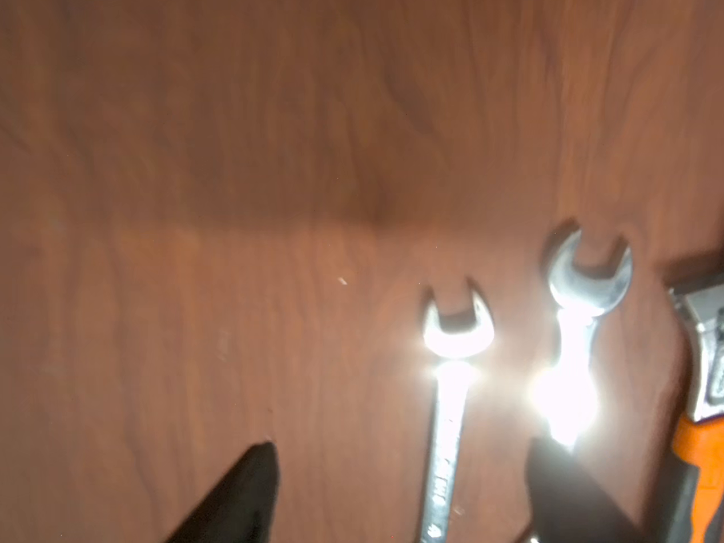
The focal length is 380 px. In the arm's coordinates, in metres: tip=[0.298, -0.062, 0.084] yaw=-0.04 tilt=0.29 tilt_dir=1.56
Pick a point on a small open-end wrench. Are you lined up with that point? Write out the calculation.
Small open-end wrench: pixel (454, 345)
Where the gripper would land: (409, 323)
Error right in the picture: about 0.019 m
Error up in the picture: about -0.009 m
Picture right, in the arm's axes = (cos(yaw), sin(yaw)) = (cos(-0.04), sin(-0.04)) = (0.999, -0.040)
Picture up, in the arm's axes = (-sin(yaw), cos(yaw)) = (0.040, 0.999)
Move = error right * picture right + error up * picture up = 0.019 * (0.999, -0.040) + (-0.009) * (0.040, 0.999) = (0.019, -0.010) m
Target = tip + move = (0.298, -0.062) + (0.019, -0.010) = (0.317, -0.072) m
Distance to move = sqrt(0.019^2 + (-0.010)^2) = 0.021 m
Lined up (within 0.02 m)? 0.021 >= 0.02, so no
